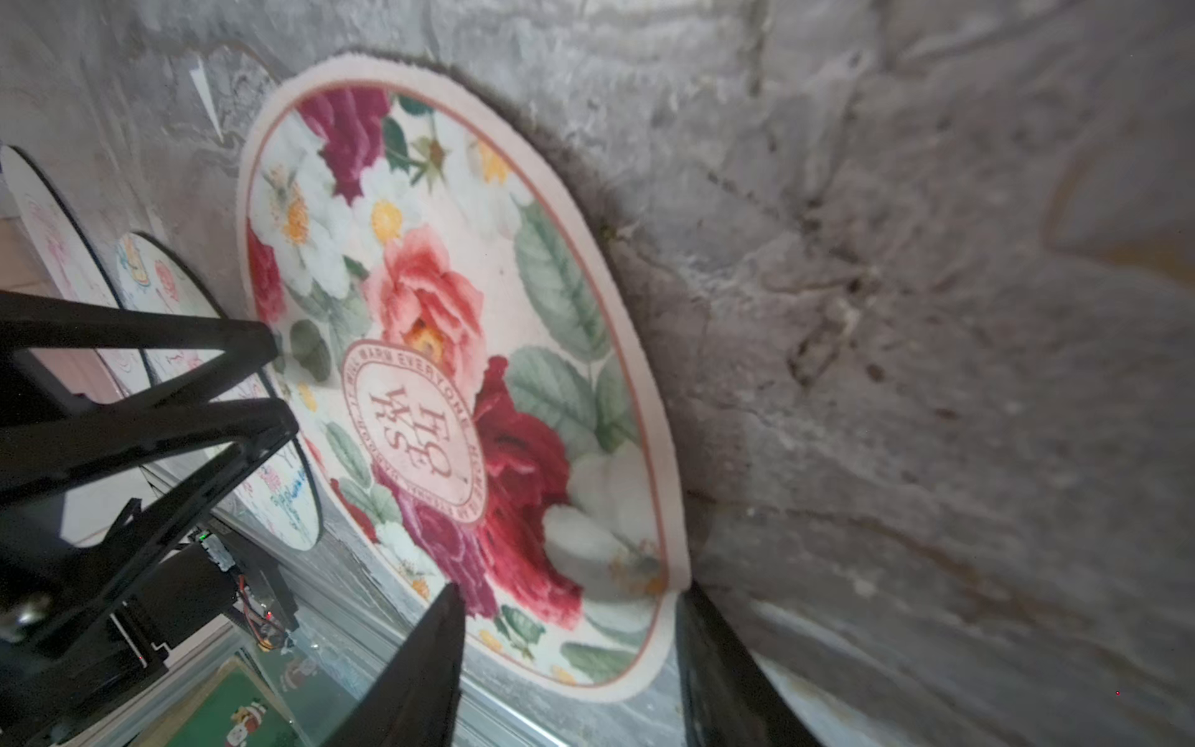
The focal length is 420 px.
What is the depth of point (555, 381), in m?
0.092
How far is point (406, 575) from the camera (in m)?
0.181
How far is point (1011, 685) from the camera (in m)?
0.066
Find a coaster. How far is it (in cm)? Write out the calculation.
Position in the image: (467, 382)
Opposite edges: (312, 69), (626, 697)
Size in the image = √((626 - 312)² + (697 - 69)²) = 702 px
Real size ≈ 17.6 cm
Depth = focal length × real size / size in the image = 420 × 17.6 / 702 = 10.5 cm
